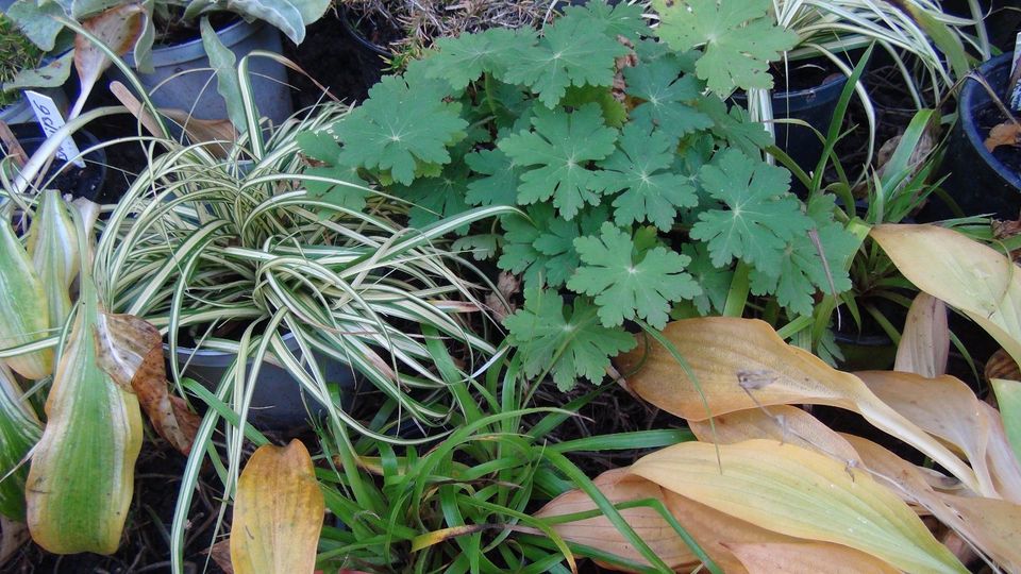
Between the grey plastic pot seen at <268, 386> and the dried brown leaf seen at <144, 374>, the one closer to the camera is the dried brown leaf.
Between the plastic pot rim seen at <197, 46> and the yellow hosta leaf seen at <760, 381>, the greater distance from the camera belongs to the plastic pot rim.
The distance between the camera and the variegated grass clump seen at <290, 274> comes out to eighty-three centimetres.
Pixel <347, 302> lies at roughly eighty-four centimetres from the camera.
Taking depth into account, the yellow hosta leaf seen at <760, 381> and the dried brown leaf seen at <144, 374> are forty-three centimetres apart.
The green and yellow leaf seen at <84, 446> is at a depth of seventy-three centimetres.
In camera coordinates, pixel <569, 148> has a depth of seventy-nine centimetres.
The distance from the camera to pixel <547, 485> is eighty centimetres.
